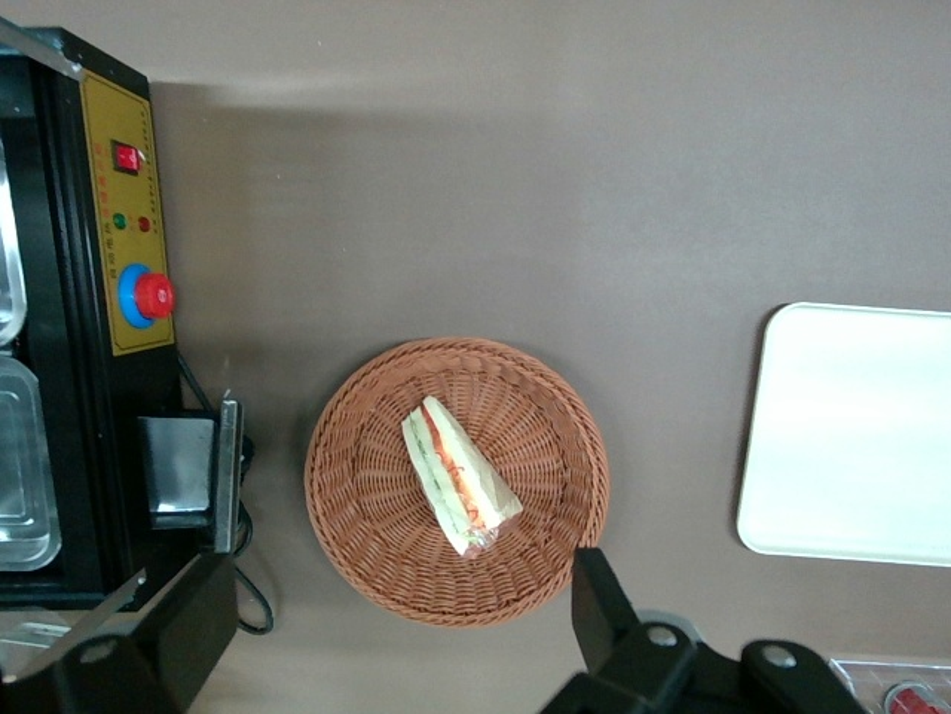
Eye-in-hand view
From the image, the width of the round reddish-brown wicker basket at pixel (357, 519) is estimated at 29 cm.
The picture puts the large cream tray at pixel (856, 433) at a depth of 59 cm.
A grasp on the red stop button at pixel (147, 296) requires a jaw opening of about 4 cm.
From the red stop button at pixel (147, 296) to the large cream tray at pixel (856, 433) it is 70 cm.
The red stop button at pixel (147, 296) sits 51 cm from the camera.
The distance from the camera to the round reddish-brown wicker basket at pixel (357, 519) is 59 cm.
